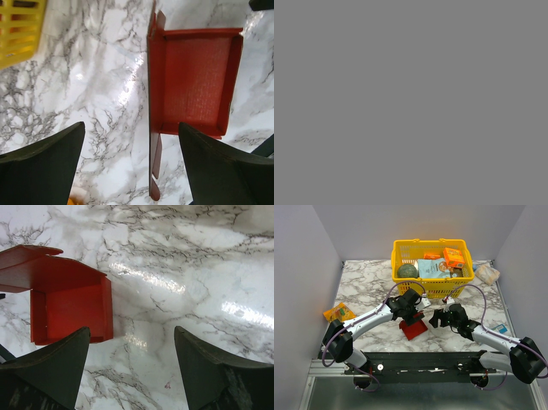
the shallow open tray at (194, 81) range from camera - 21.9 centimeters
the spot at (149, 9) range from camera - 20.0 centimeters
the spot at (259, 130) range from camera - 22.7 centimeters
the spot at (158, 181) range from camera - 30.2 centimeters
the spot at (239, 183) range from camera - 6.1 centimeters
the spot at (21, 123) range from camera - 32.1 centimeters
real distance the spot at (101, 100) to the spot at (239, 183) - 22.5 centimeters
